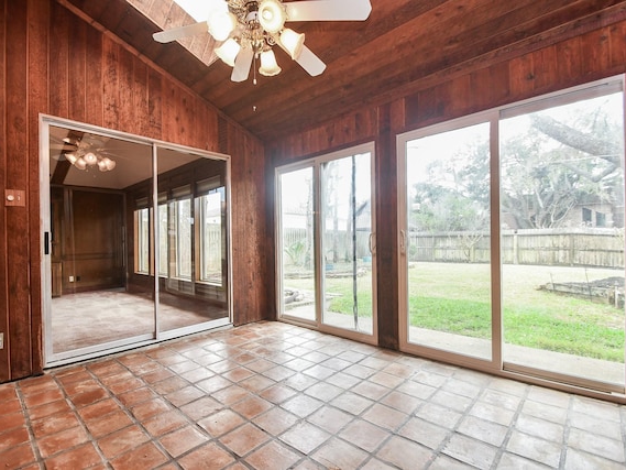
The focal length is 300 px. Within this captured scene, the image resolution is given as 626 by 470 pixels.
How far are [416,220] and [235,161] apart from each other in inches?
97.7

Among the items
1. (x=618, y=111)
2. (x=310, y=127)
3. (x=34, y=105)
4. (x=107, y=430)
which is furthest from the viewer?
(x=310, y=127)

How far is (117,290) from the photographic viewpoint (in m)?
6.00

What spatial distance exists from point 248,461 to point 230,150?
3467 mm

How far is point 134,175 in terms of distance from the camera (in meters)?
4.77

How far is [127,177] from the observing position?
513 centimetres

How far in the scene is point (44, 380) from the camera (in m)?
2.46

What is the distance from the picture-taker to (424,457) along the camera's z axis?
1.61 metres

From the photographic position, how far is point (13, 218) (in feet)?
8.09

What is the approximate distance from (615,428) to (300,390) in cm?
193

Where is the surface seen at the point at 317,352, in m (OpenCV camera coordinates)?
(0.04, 1.19, 3.09)

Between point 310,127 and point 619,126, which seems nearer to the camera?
point 619,126

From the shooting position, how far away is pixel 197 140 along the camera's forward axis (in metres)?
3.72

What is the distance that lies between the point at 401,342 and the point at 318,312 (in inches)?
43.7

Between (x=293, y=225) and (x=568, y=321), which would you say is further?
(x=293, y=225)

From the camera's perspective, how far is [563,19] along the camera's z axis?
6.98 ft

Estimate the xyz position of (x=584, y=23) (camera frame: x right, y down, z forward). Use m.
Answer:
(1.85, -1.44, 2.14)

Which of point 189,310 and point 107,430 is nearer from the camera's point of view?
point 107,430

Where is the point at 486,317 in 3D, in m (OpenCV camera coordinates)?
(1.50, 0.72, 2.69)

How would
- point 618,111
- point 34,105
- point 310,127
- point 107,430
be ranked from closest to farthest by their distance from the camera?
1. point 107,430
2. point 618,111
3. point 34,105
4. point 310,127

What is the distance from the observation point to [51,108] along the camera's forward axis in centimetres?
264

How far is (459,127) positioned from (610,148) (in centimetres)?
103

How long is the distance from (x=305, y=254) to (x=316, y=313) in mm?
771
